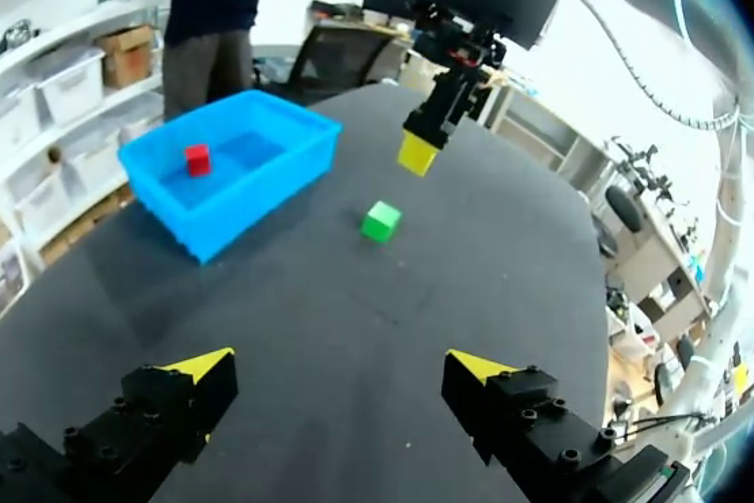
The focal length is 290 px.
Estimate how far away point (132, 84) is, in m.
0.851
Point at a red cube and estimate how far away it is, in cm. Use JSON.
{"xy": [199, 152], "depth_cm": 31.4}
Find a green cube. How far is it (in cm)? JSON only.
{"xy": [383, 218], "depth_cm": 30.7}
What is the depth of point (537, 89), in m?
1.853
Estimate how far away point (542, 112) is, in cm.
205.0
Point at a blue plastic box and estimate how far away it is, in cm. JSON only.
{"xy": [271, 146], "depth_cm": 39.7}
